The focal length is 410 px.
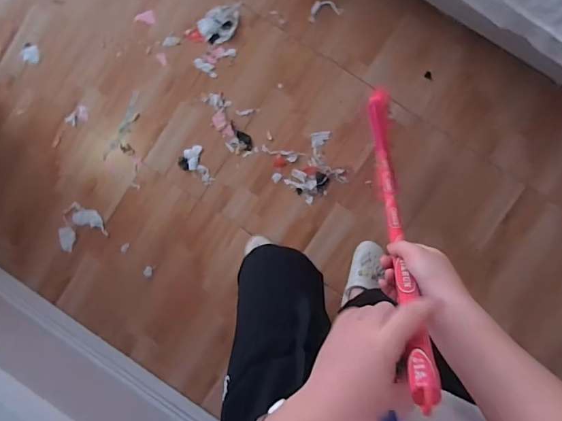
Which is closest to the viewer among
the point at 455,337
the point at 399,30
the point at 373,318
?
the point at 373,318

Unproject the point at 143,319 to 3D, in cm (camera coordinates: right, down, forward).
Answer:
(-45.9, 35.8, 135.3)

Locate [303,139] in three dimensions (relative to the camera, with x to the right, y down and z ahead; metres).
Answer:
(0.068, -0.223, 1.266)

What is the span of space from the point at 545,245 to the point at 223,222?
1.00 meters

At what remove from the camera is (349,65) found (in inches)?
48.34

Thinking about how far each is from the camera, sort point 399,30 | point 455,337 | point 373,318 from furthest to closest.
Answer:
point 399,30 > point 455,337 > point 373,318

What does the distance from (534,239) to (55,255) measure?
1.52 metres

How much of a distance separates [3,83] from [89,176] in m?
0.39

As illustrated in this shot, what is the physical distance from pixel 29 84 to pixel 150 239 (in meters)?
0.62

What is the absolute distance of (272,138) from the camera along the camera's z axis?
1271 millimetres

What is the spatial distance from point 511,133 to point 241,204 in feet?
2.84

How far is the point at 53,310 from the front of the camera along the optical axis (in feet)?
4.31

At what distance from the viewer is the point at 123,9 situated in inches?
49.51

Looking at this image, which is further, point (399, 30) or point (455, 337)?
point (399, 30)

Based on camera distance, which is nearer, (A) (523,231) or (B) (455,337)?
(B) (455,337)

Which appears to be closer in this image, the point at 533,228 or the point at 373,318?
the point at 373,318

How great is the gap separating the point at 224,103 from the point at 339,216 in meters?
0.51

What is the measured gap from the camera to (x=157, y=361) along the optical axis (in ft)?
4.42

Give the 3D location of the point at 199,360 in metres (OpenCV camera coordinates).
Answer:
(-0.268, 0.480, 1.327)

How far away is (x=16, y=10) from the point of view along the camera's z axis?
1.26m

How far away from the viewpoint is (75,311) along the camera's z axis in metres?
1.36

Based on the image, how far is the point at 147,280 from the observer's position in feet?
4.39

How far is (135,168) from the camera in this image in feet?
4.28
